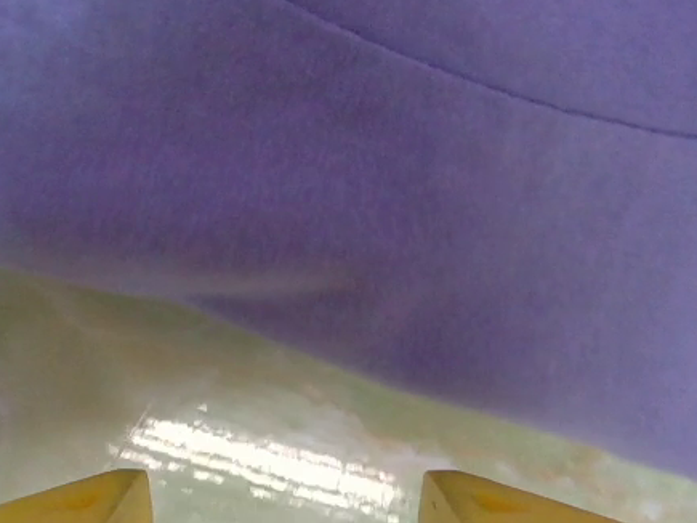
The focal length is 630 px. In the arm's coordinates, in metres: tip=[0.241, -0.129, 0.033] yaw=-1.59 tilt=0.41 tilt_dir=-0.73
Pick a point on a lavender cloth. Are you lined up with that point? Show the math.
Lavender cloth: at (446, 133)
Where the gripper would land: (255, 409)
Gap right in the picture ≈ 0.033 m
Gap up in the picture ≈ 0.050 m
Picture right, in the arm's axes = (cos(yaw), sin(yaw)) = (cos(-1.59), sin(-1.59)) = (-0.019, -1.000)
Picture up, in the arm's axes = (-sin(yaw), cos(yaw)) = (1.000, -0.019)
Move = gap right × picture right + gap up × picture up = 0.033 × (-0.019, -1.000) + 0.050 × (1.000, -0.019) = (0.049, -0.034) m
Target = tip + move = (0.241, -0.129) + (0.049, -0.034) = (0.290, -0.163) m
Length of the move = √(0.049² + (-0.034)²) = 0.060 m
Lined up (within 0.02 m)? 0.060 ≥ 0.02, so no
